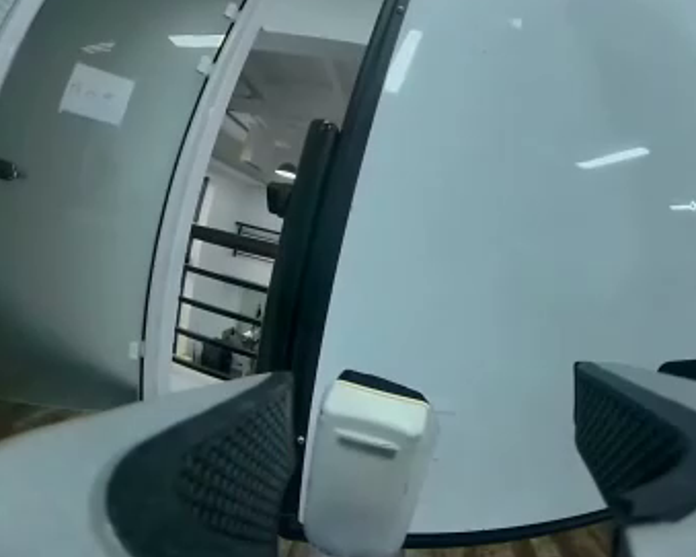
[INFO] camera range to the spot at pixel 384,13 (inches): 7.4
[INFO] more remote of the spot at pixel 302,97 and the spot at pixel 633,109: spot at pixel 302,97
[INFO] the spot at pixel 288,101 z-depth (inches): 125.2
[INFO] depth at the spot at pixel 528,188 (inches): 7.8
[INFO] farther target (the spot at pixel 286,40, the spot at pixel 619,19): spot at pixel 286,40
